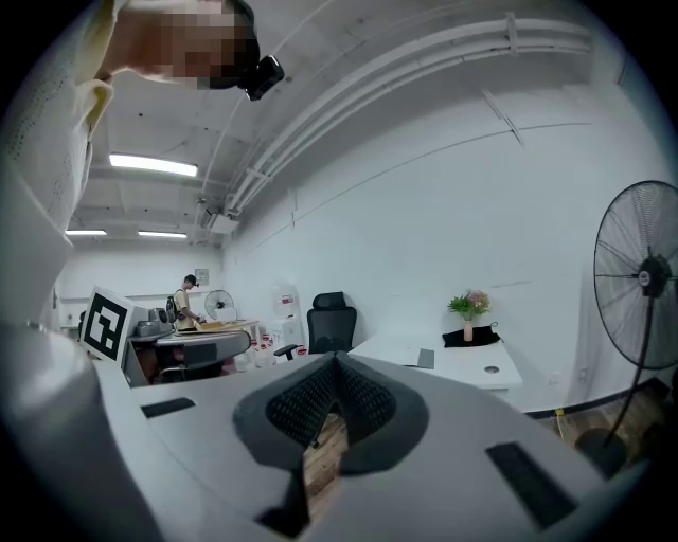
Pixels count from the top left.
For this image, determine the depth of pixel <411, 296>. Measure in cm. The camera is separated from pixel <411, 296> by 113.7 centimeters.
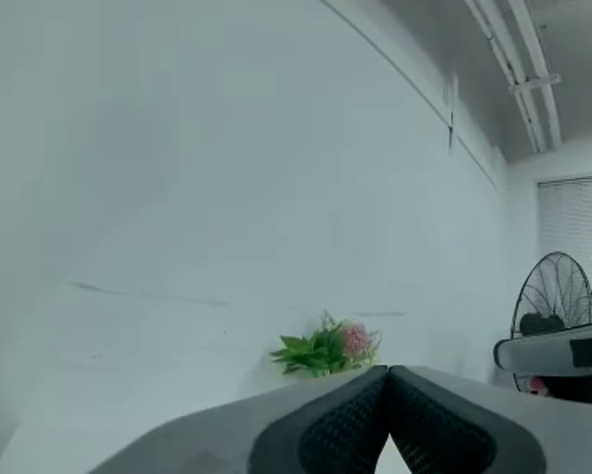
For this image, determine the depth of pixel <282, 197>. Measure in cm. The camera is separated from pixel <282, 197> by 65.1 centimeters.
